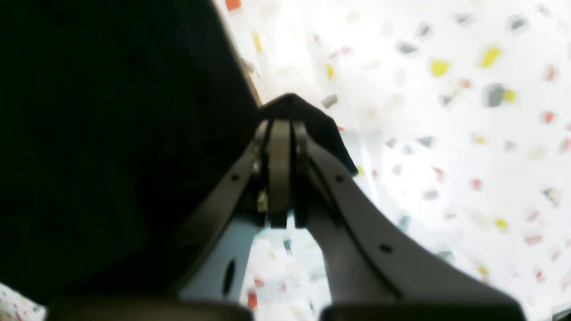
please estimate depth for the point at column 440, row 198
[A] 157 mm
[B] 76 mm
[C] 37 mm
A
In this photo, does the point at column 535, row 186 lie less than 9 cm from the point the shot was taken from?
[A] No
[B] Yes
A
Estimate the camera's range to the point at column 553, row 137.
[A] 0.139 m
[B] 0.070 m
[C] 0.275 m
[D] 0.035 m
A
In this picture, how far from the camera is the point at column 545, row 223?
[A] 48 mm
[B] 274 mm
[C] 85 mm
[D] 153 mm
D
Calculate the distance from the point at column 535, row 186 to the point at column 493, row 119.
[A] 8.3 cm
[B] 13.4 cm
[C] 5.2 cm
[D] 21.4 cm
C
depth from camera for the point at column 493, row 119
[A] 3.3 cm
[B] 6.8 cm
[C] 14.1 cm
C
